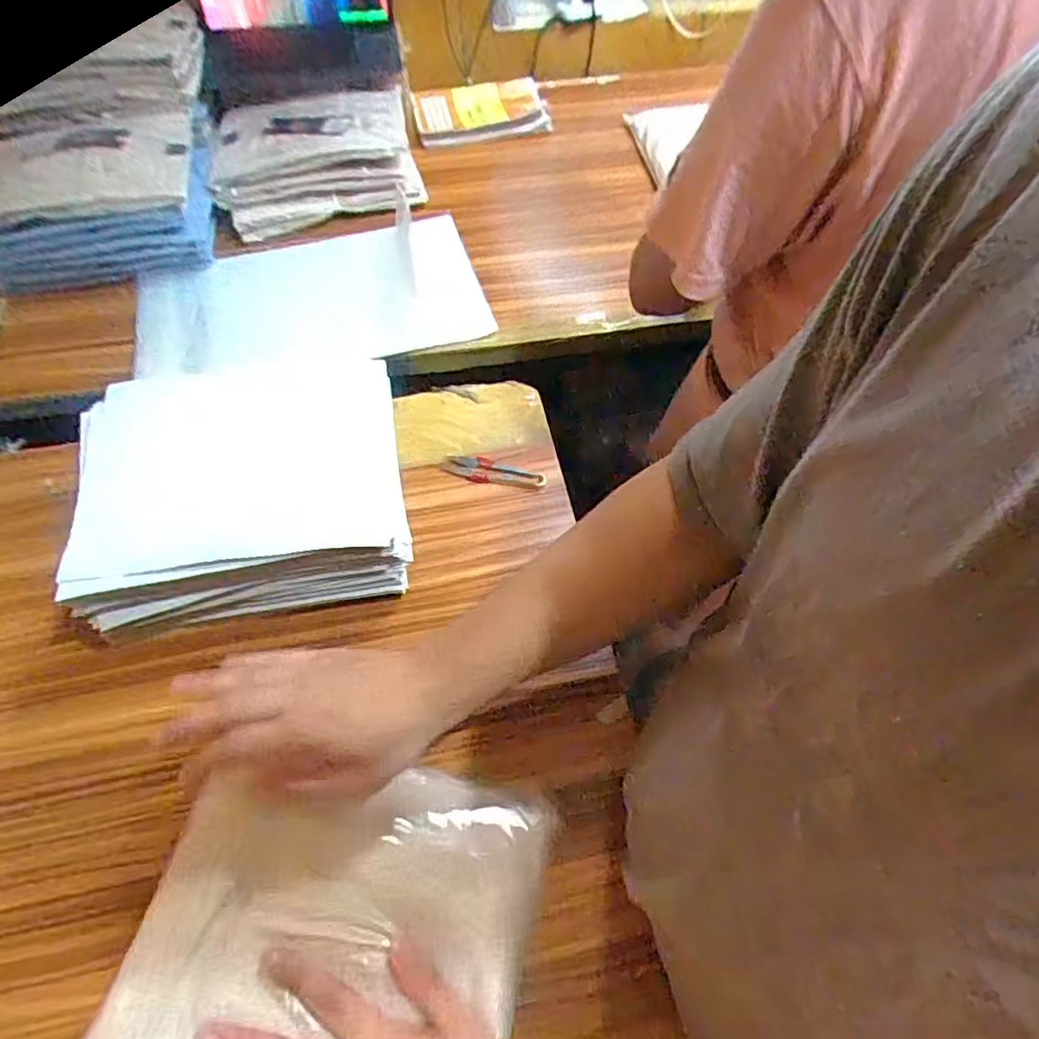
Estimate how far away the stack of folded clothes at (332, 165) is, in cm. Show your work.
Endpoints: (211, 184), (408, 138)
True span ≈ 26.9 cm
Apparent span = √((408 - 211)² + (184 - 138)²) = 202 px
Focal length ≈ 640 px
Distance from the camera = focal length × true span / apparent span = 640 × 26.9 / 202 = 85.2 cm
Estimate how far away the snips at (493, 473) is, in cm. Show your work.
Endpoints: (441, 463), (546, 480)
True span ≈ 10.8 cm
Apparent span = √((546 - 441)² + (480 - 463)²) = 106 px
Distance from the camera = focal length × true span / apparent span = 640 × 10.8 / 106 = 65.2 cm
